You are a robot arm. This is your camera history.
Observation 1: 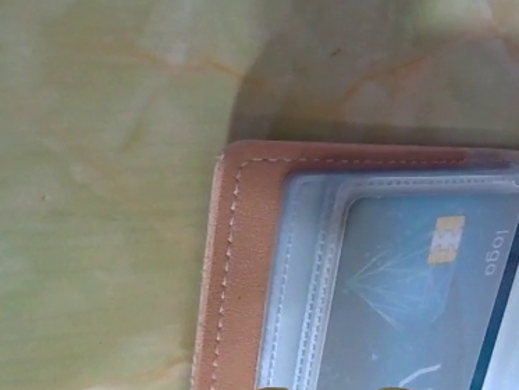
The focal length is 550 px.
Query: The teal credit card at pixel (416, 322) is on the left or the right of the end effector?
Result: right
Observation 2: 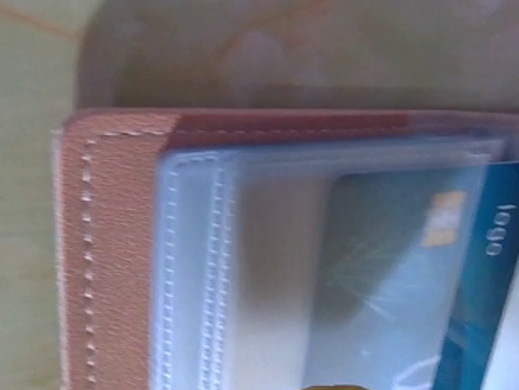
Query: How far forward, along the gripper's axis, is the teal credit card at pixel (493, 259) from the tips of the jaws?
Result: approximately 35 millimetres
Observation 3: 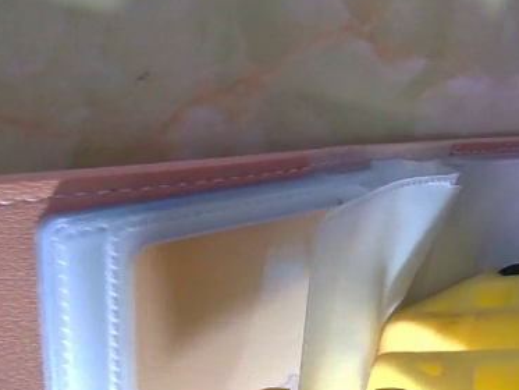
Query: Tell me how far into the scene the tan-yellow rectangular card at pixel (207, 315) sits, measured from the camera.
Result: approximately 99 millimetres
